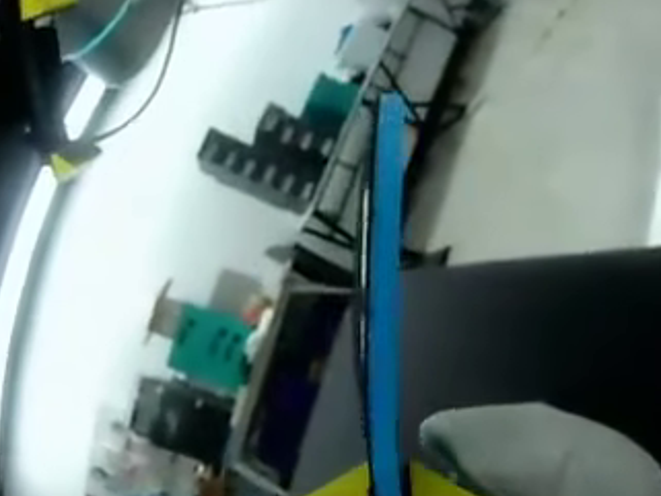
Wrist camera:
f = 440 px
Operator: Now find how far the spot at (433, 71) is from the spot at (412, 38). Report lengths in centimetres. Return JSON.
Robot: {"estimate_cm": 33.7}
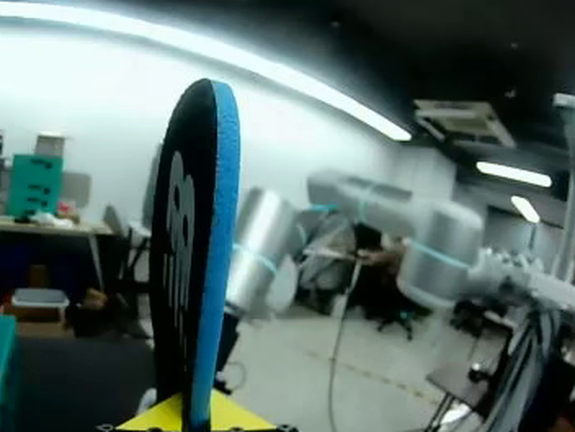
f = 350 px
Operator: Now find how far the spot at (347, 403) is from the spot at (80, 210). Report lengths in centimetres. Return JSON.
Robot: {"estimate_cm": 269.9}
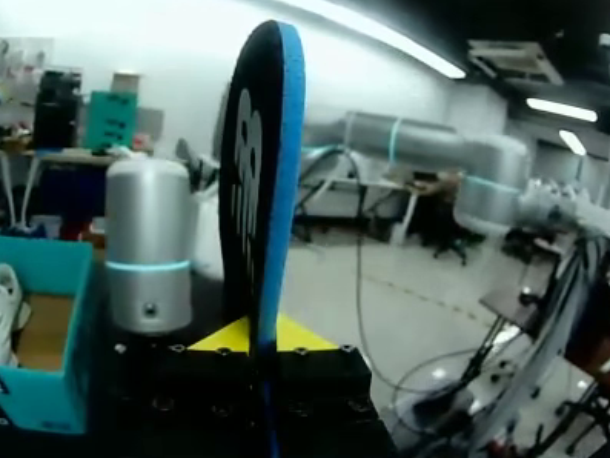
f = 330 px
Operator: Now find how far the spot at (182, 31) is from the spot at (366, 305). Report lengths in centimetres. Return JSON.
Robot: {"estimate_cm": 293.1}
